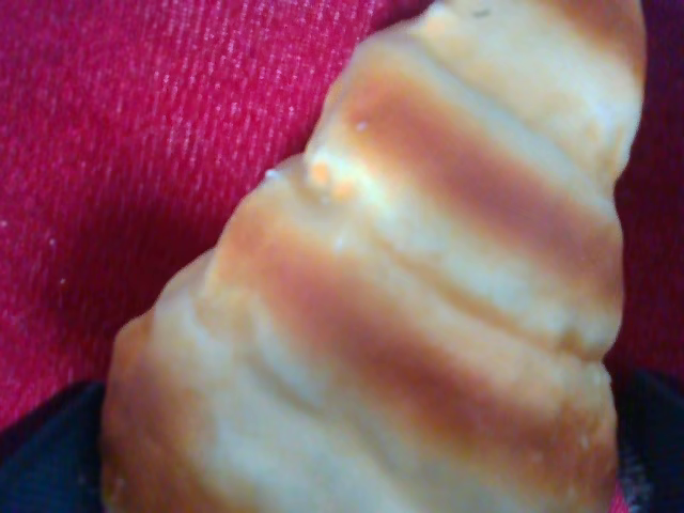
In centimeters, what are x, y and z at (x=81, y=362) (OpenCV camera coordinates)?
(-5.2, 2.0, 12.7)

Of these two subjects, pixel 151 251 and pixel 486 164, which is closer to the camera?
pixel 486 164

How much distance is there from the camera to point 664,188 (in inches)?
4.37

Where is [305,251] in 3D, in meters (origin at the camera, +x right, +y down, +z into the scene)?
(-0.006, -0.001, 0.086)

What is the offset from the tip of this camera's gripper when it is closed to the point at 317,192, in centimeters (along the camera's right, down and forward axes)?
(-0.7, -3.9, -3.5)

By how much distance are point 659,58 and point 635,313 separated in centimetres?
4.3

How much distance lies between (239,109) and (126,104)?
0.02m

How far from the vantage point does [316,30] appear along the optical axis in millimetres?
112

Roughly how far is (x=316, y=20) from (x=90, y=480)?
88 millimetres

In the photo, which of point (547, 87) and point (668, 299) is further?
point (668, 299)

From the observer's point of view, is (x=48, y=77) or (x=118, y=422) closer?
(x=118, y=422)

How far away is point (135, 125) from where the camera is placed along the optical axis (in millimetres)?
118

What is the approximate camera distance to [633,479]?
12.0 cm

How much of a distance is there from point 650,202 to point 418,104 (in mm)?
49

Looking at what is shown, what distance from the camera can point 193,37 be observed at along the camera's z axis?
11.4 cm

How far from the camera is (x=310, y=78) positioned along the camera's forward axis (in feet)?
0.37

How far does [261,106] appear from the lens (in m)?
0.12

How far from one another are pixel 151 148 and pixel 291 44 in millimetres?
31

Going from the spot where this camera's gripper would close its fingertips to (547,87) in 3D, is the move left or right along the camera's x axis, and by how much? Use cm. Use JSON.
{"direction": "right", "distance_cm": 2.5}

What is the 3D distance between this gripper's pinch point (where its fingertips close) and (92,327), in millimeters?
55

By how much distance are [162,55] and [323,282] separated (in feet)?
0.19

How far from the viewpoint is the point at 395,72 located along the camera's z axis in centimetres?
9.0

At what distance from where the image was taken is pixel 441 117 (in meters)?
0.09

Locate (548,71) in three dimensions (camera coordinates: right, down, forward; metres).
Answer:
(0.029, -0.027, 0.093)
